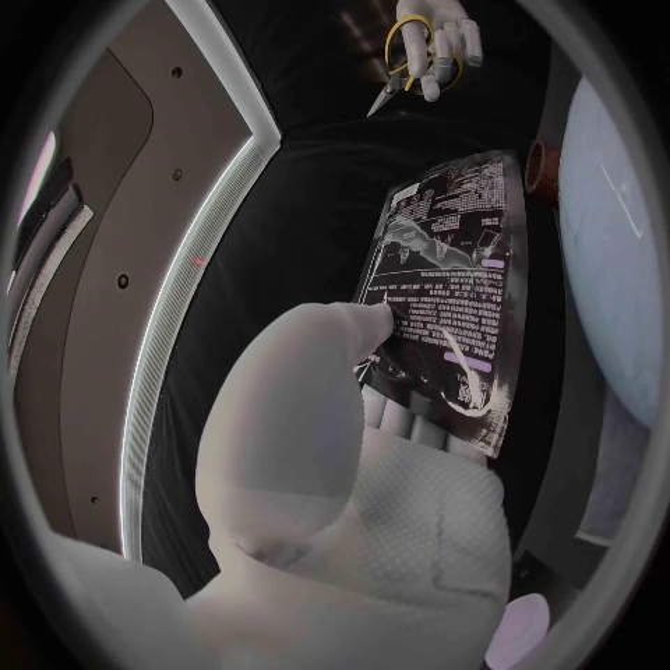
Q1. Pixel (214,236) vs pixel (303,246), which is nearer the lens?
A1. Pixel (303,246)

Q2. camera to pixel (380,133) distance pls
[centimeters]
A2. 84.6cm

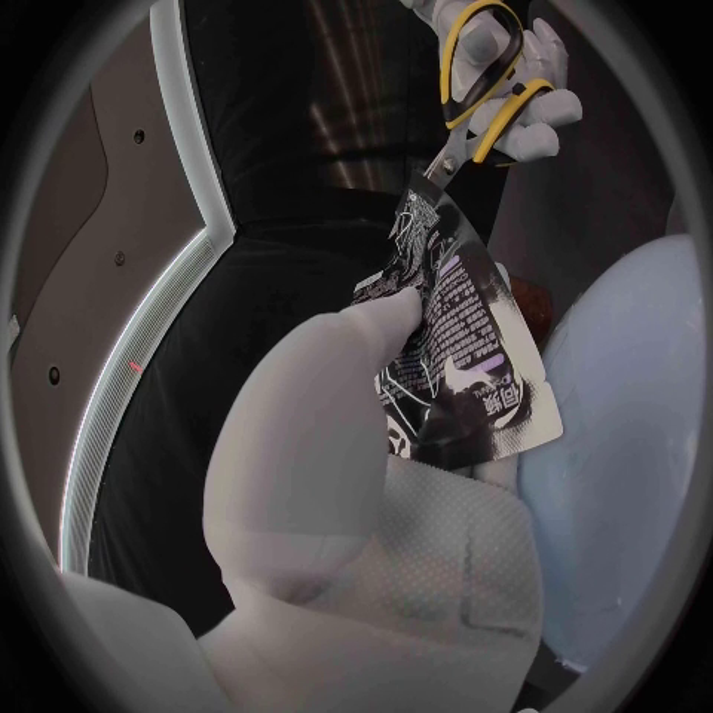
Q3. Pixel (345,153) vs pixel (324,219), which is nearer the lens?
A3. Pixel (345,153)

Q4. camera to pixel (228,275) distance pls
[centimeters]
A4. 106.5cm

